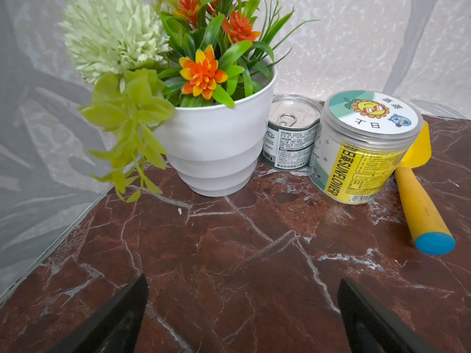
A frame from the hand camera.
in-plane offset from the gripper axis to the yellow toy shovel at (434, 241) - right 15.7cm, down 3.0cm
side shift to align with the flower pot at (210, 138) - left 2.4cm
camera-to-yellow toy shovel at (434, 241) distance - 16.1cm
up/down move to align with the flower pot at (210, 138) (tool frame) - up 4.2cm
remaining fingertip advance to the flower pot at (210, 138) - 8.7cm
